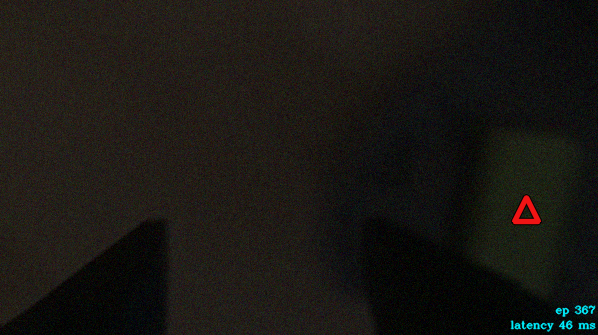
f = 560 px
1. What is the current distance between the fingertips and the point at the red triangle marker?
146 millimeters
